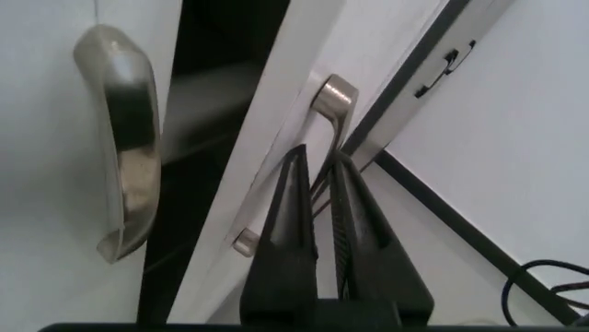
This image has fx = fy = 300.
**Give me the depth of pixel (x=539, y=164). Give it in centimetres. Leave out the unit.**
90.3

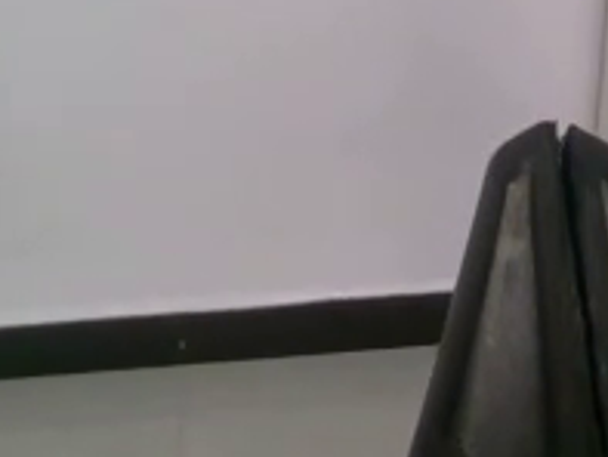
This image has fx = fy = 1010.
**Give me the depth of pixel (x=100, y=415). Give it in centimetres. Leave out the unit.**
87.9

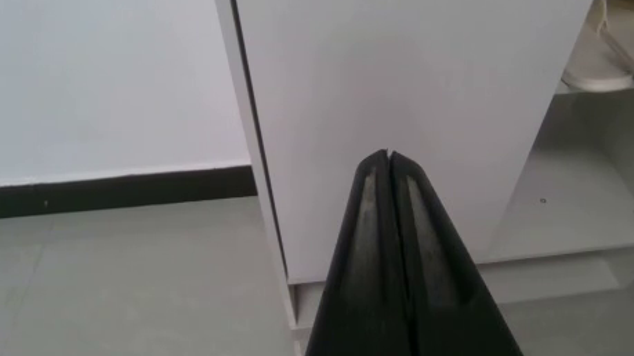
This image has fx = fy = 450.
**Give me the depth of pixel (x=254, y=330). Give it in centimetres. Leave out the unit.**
56.0

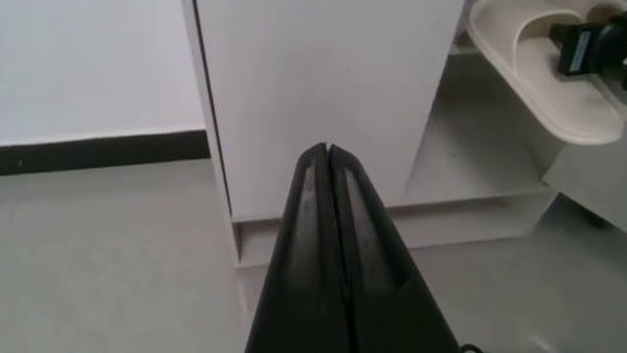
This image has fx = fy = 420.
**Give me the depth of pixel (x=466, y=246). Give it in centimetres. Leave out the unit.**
65.8

